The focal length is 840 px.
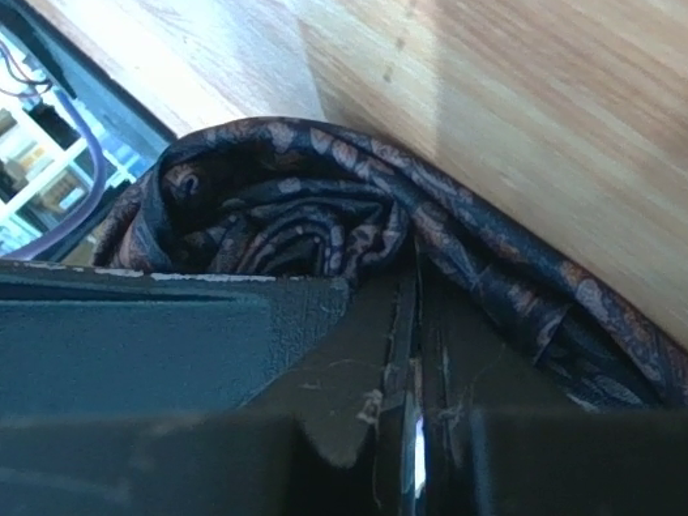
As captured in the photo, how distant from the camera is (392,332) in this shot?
106 mm

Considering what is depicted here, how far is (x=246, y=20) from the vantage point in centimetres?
13.2

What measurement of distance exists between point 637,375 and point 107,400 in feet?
0.241

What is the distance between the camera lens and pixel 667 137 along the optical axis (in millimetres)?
65

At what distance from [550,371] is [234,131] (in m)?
0.063

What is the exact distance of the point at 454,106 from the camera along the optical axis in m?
0.095

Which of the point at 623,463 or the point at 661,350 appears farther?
the point at 661,350

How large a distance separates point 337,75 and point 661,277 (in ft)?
0.177

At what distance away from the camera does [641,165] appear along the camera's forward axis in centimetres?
7.2

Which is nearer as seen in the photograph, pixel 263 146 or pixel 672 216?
pixel 672 216

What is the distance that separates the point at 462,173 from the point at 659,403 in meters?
0.038

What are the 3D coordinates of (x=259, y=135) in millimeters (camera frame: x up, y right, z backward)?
(20, -13, -136)

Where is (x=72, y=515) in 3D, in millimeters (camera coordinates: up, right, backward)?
(-10, -10, -34)

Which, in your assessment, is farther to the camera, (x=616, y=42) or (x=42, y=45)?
(x=42, y=45)

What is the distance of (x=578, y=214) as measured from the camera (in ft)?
0.300

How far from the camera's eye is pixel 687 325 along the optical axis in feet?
0.305

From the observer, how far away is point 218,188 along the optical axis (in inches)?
5.58
